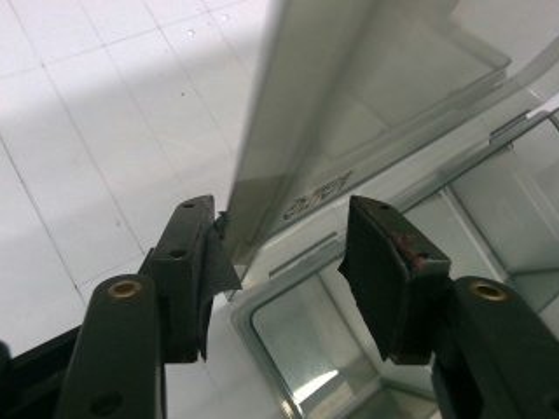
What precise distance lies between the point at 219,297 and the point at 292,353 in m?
0.041

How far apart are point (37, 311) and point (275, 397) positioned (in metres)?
0.104

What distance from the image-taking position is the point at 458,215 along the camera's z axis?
0.217 m

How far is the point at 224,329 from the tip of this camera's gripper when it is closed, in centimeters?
7.0

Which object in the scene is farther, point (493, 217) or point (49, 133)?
point (493, 217)

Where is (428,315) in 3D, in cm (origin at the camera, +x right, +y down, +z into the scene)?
(2.9, 2.1, 7.6)

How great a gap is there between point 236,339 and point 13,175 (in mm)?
120

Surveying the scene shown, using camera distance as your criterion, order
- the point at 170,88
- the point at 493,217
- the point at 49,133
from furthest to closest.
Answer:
1. the point at 493,217
2. the point at 170,88
3. the point at 49,133

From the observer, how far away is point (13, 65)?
0.165m

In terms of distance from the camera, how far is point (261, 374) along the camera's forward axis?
0.162 meters

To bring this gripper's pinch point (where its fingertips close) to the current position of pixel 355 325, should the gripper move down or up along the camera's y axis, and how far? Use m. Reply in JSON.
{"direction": "down", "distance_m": 0.046}

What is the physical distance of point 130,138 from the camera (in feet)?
0.566

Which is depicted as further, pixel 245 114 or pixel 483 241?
pixel 483 241

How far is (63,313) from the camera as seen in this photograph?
0.145 meters

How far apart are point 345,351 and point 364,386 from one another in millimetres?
17

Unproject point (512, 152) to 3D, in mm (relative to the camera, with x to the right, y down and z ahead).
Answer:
(108, -27, 186)

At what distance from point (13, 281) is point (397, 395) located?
171 millimetres

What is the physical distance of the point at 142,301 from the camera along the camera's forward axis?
0.213ft

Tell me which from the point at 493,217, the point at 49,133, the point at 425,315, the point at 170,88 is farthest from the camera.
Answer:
the point at 493,217

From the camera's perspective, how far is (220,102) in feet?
0.631

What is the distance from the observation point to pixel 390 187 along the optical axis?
20.8cm

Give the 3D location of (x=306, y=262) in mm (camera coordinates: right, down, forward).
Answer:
(10, 20, 143)

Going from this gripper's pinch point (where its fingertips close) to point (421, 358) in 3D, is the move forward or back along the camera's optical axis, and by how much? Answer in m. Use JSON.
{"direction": "back", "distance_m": 0.034}

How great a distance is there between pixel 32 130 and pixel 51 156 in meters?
0.015

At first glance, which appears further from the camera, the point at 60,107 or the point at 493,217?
the point at 493,217

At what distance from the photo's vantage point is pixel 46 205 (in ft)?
0.503

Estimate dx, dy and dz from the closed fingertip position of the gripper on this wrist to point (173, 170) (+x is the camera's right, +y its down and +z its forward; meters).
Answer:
(-0.049, -0.026, 0.061)
